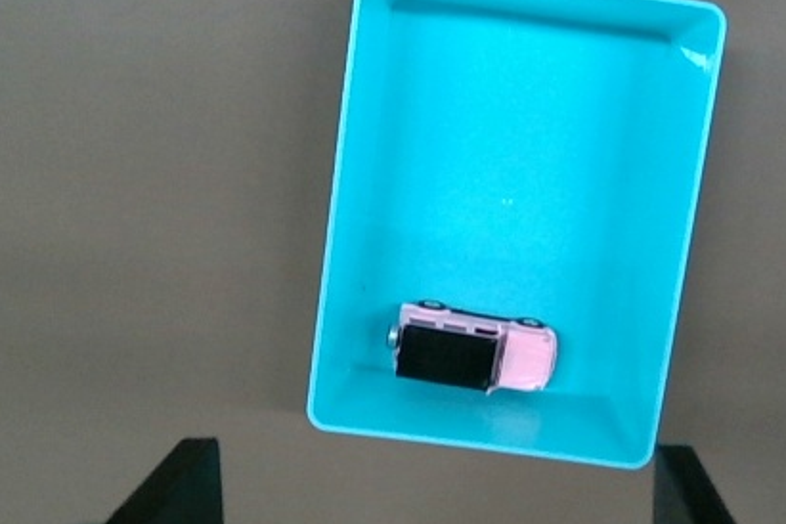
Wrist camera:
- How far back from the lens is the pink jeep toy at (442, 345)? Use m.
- The pink jeep toy at (442, 345) sits about 0.548 meters away.
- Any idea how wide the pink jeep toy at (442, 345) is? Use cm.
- Around 5.5 centimeters across.
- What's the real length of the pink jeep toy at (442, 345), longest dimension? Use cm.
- About 12.6 centimeters.
